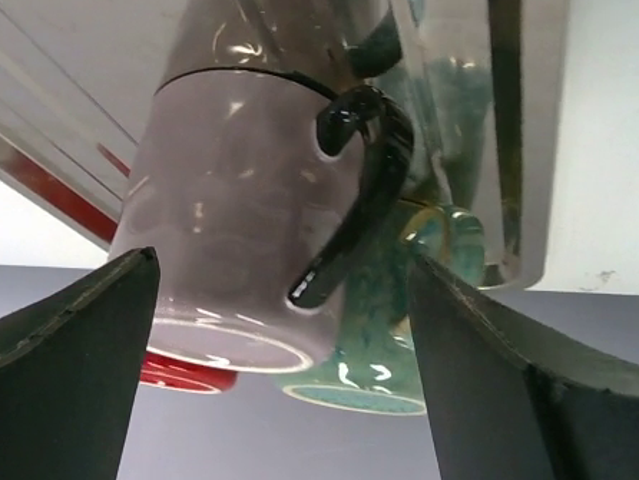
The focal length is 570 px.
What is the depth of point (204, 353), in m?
0.209
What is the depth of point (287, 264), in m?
0.170
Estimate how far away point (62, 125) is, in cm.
24.9
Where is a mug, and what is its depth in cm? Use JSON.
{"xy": [267, 178], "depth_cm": 17.7}
